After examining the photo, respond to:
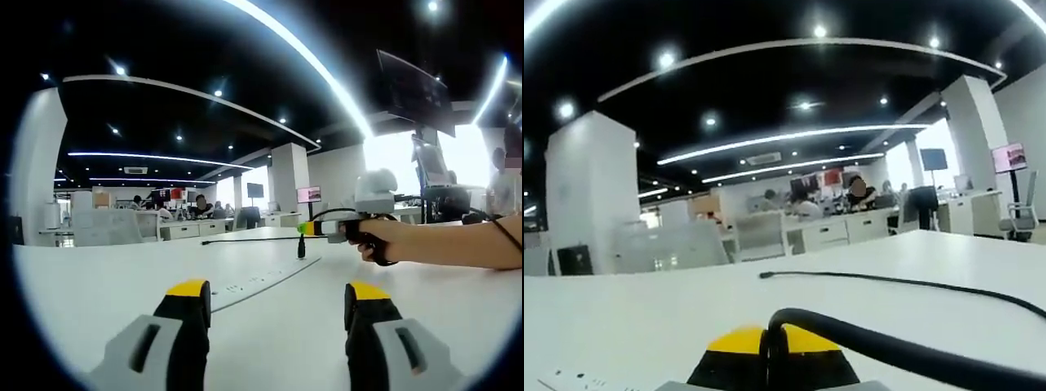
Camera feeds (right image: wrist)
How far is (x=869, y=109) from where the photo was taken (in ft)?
14.731

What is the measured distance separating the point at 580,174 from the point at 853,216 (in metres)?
2.992

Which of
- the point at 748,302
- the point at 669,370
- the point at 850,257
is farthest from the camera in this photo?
the point at 850,257

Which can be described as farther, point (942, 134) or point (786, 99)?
point (942, 134)

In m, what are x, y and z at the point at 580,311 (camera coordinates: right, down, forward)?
(-0.409, 0.225, 0.293)

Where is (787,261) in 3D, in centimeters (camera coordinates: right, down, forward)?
(0.8, 17.7, 61.5)

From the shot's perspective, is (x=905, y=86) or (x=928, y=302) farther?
(x=905, y=86)

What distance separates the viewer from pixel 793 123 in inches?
191.14

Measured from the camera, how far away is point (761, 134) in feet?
16.071

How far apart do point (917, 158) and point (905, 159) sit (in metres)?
0.331

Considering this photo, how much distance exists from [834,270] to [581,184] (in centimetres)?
283.8

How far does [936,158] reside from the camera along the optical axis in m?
3.092

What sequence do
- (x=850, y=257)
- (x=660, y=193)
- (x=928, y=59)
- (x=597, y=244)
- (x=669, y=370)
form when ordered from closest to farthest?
(x=669, y=370), (x=850, y=257), (x=597, y=244), (x=928, y=59), (x=660, y=193)

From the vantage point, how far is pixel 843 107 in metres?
4.332

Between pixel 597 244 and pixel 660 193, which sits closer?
pixel 597 244

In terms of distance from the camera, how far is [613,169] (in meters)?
2.413

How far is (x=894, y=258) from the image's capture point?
1.504 feet

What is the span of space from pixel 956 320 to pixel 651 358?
322 mm

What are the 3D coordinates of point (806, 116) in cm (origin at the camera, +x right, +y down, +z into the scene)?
(44.6, -160.4, 456.5)

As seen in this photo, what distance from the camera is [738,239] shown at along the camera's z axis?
1915 millimetres

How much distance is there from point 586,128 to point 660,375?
3079mm

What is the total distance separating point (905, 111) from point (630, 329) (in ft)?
18.703

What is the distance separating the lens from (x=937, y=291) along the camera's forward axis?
24.6cm
